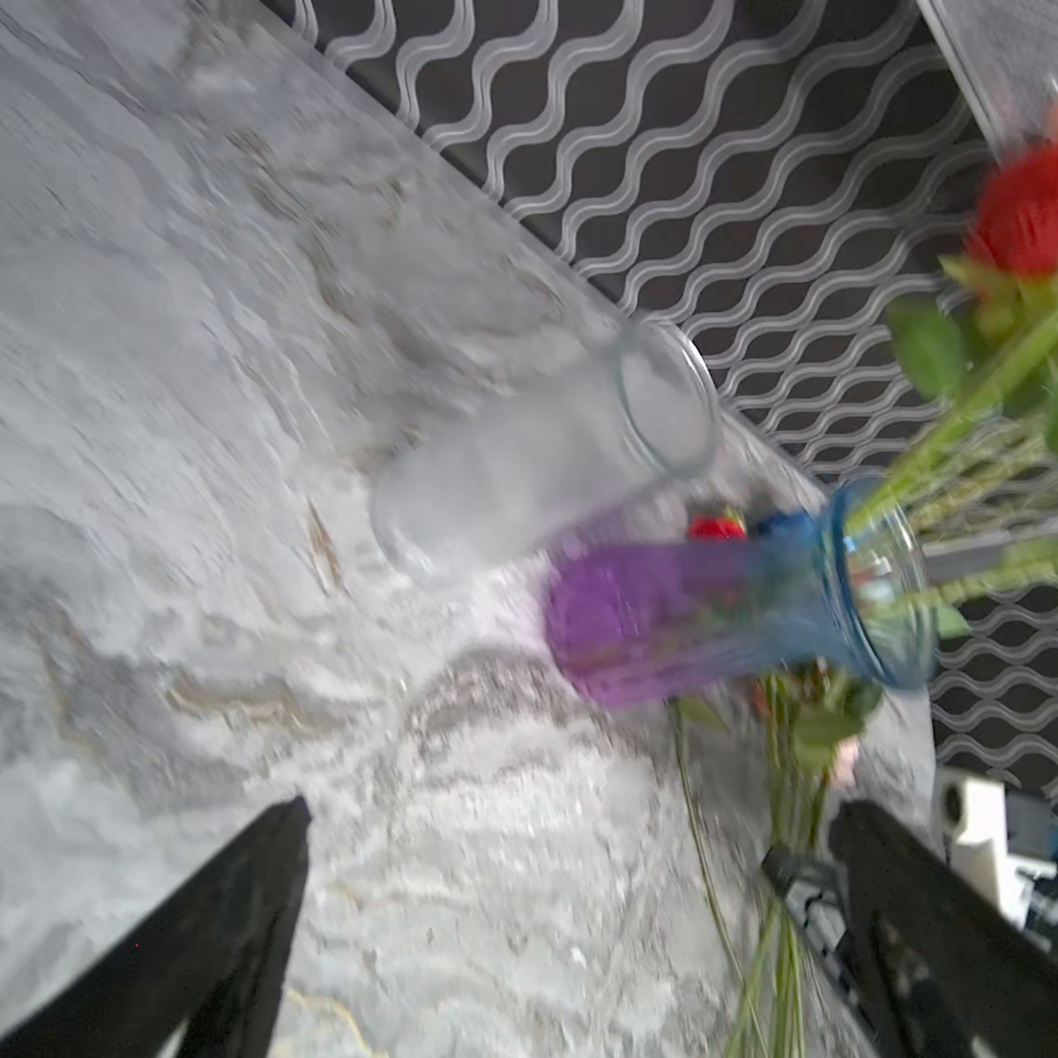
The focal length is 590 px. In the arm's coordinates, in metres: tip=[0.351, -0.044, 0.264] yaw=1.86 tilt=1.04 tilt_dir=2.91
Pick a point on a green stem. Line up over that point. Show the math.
Green stem: at (1052, 328)
Where the gripper would land: (215, 783)
Offset right in the picture ≈ 0.146 m
Offset up in the picture ≈ 0.126 m
Picture right, in the arm's axes = (cos(yaw), sin(yaw)) = (cos(1.86), sin(1.86)) = (-0.285, 0.958)
Picture up, in the arm's axes = (-sin(yaw), cos(yaw)) = (-0.958, -0.285)
Move = offset right · picture right + offset up · picture up = 0.146 · (-0.285, 0.958) + 0.126 · (-0.958, -0.285) = (-0.162, 0.104) m
New position = tip + move = (0.351, -0.044) + (-0.162, 0.104) = (0.189, 0.060) m
Length of the move = √((-0.162)² + 0.104²) = 0.193 m
Lined up to begin with (within 0.02 m)? 0.193 ≥ 0.02, so no
